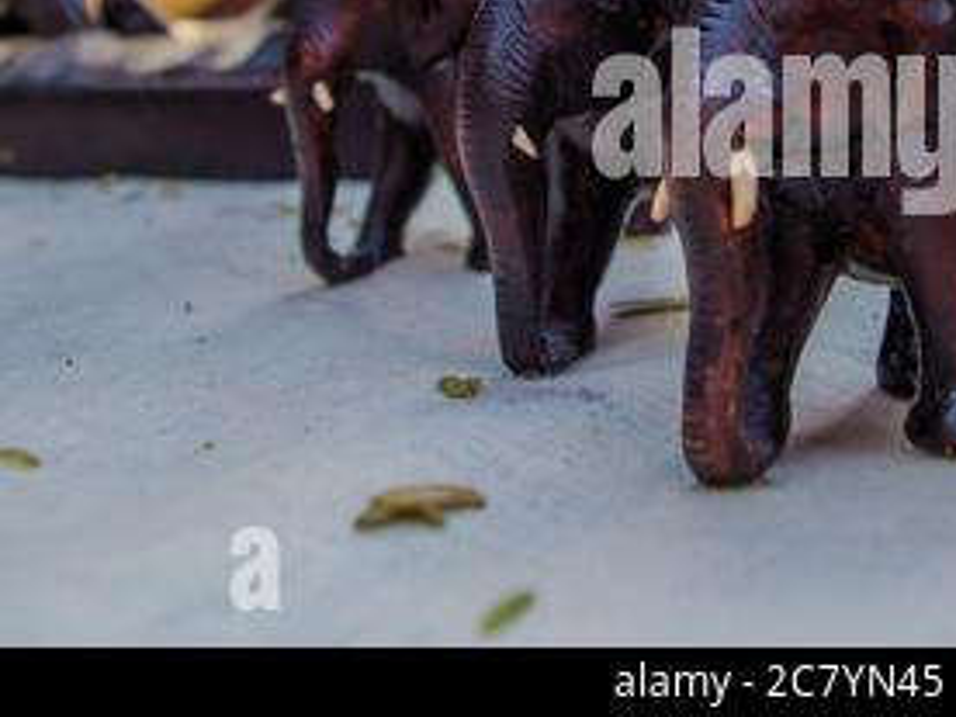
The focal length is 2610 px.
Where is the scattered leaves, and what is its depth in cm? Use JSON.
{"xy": [417, 507], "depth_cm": 36.4}
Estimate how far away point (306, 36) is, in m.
0.486
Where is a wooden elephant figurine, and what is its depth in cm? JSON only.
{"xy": [867, 219], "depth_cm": 37.5}
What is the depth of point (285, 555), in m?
0.355
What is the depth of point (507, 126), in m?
0.430
